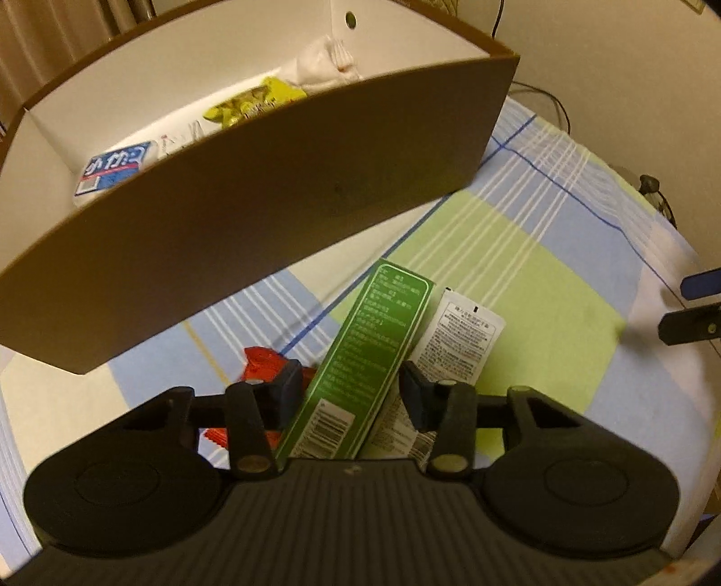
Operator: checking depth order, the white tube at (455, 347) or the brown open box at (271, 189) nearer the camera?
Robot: the brown open box
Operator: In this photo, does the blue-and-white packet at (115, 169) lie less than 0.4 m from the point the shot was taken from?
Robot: yep
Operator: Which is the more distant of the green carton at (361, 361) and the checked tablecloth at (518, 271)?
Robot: the checked tablecloth
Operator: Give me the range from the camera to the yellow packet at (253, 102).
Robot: about 26.2 cm
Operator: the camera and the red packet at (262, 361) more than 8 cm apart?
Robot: yep
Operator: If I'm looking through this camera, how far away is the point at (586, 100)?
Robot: about 54.2 cm
